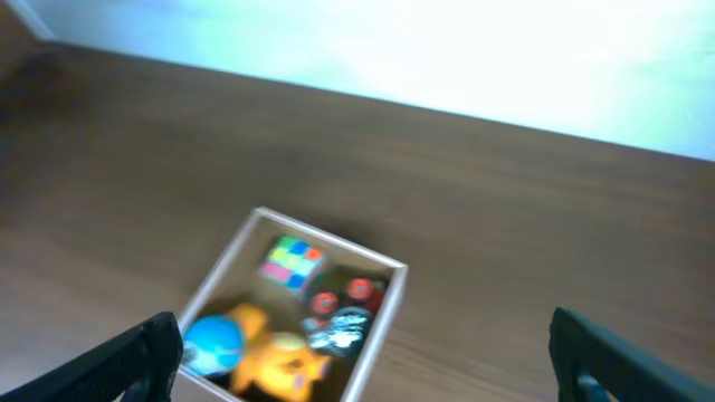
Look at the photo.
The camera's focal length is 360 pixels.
The segment joining the surface at (108, 61) and the surface at (124, 229) has a length of 461 millimetres.
The Euclidean distance from the surface at (457, 289) to the surface at (391, 268) measures 130 millimetres.
Seen from the camera, the surface at (108, 61) lies at a depth of 790 millimetres.
A straight line from the surface at (661, 318) to the surface at (469, 333) would be 234 millimetres long.
The surface at (457, 289) has a depth from the camera of 472 millimetres.
From the camera's viewpoint, the closer of the surface at (391, 268) and the surface at (124, 229) is the surface at (391, 268).
